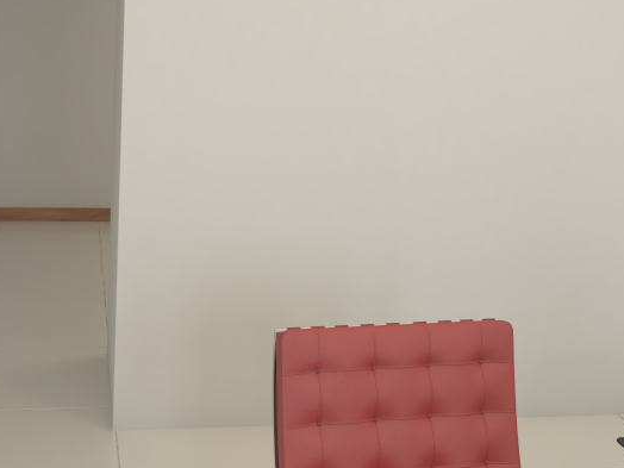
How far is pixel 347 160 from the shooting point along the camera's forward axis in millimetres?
4074

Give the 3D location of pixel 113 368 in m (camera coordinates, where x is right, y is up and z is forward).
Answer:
(-0.77, -0.52, 4.13)

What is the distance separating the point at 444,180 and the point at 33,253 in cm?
324

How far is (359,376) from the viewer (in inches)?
116

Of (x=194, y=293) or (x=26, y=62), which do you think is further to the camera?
(x=26, y=62)

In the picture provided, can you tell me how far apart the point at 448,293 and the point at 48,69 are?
3860 millimetres

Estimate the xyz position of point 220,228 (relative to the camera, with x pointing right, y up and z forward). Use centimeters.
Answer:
(-35, 2, 403)

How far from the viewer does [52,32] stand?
23.0 ft

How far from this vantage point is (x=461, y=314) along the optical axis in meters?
4.34

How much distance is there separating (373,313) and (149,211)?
0.99m

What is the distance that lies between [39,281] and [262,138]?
8.06 ft

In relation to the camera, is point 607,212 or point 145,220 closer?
point 145,220

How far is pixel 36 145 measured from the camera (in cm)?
717

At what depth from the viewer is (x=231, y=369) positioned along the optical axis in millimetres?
4182

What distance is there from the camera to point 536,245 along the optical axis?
434 centimetres

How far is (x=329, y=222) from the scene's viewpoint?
412 cm

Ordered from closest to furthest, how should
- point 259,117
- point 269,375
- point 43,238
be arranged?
point 259,117 < point 269,375 < point 43,238

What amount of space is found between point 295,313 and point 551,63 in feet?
4.63

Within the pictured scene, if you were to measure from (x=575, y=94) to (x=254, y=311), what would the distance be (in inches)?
60.6

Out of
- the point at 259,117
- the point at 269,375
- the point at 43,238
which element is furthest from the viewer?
the point at 43,238

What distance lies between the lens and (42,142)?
23.5 ft

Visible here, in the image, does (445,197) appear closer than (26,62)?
Yes

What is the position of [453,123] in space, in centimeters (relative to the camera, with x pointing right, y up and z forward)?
(55, 43, 413)
